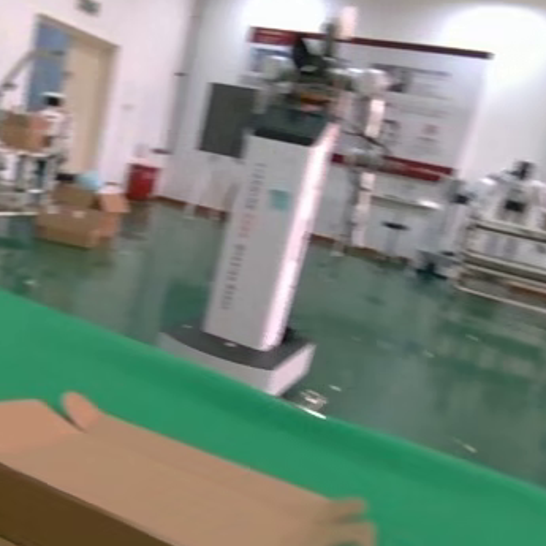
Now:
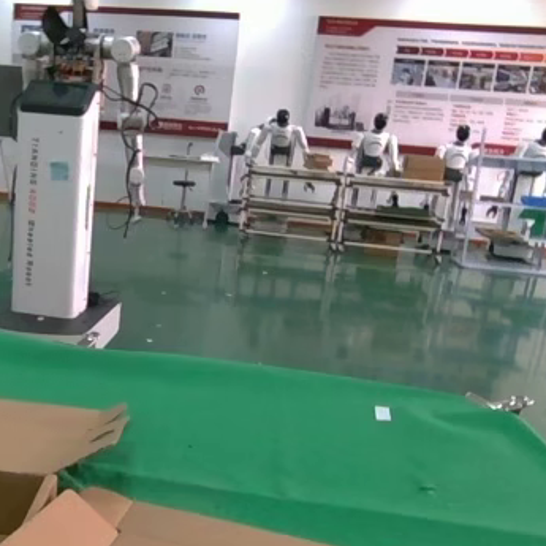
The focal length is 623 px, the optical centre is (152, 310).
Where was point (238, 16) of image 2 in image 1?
[491, 56]
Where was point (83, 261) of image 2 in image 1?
[283, 295]
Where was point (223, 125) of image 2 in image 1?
[450, 171]
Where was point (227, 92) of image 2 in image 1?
[462, 136]
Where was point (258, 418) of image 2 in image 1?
out of view
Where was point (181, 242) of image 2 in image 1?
[381, 287]
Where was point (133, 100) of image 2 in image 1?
[369, 136]
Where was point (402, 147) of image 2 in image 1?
out of view
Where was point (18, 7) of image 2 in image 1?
[257, 30]
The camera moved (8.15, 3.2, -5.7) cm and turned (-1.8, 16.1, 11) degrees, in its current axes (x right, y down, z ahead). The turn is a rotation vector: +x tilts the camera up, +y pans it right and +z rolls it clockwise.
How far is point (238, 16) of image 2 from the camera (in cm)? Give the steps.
Same point in image 1: (491, 56)
Lens distortion: too large to triangulate
Estimated depth ~ 619.8 cm
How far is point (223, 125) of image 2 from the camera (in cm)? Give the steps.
Same point in image 1: (450, 171)
Lens distortion: small
Without the rotation = (450, 171) rotated by (1.8, -16.1, -11) degrees = (228, 128)
Parallax in x = 228 - 223 = 5 px, too small to triangulate
Estimated depth ~ 645.4 cm
